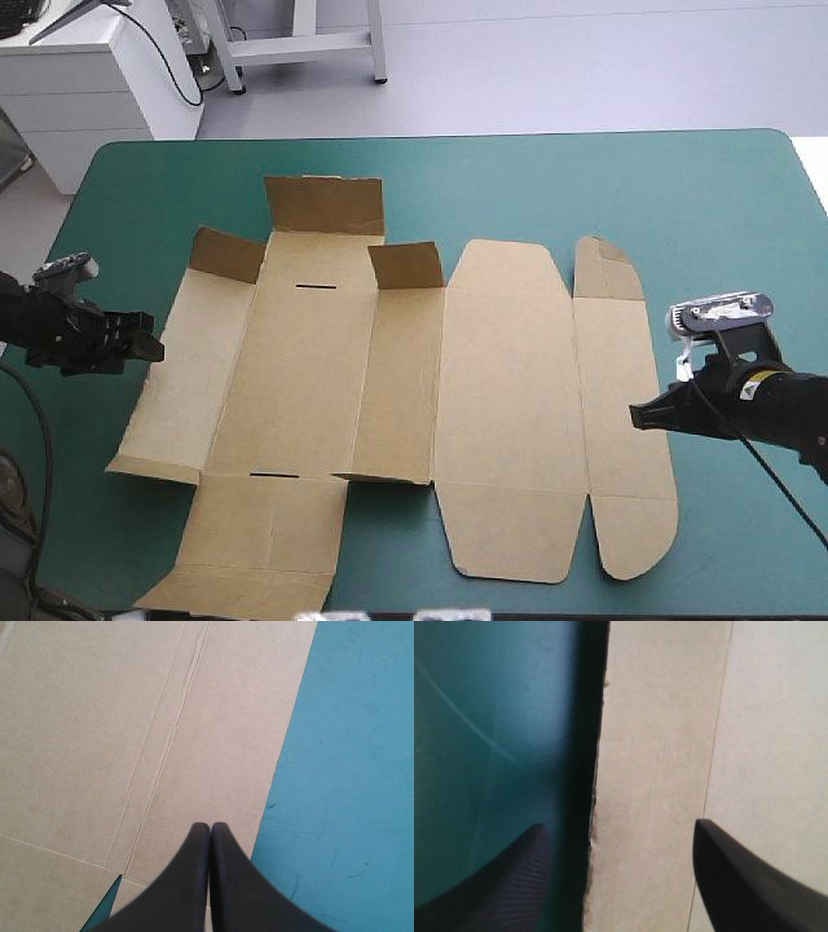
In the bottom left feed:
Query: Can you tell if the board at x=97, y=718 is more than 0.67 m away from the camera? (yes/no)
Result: No
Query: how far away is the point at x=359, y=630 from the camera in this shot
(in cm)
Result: 30.2 cm
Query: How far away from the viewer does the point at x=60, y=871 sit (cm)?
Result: 26.5 cm
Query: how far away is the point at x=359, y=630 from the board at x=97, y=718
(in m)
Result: 0.256 m
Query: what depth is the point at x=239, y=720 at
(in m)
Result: 0.287 m
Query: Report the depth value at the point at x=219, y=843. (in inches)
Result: 3.9 in
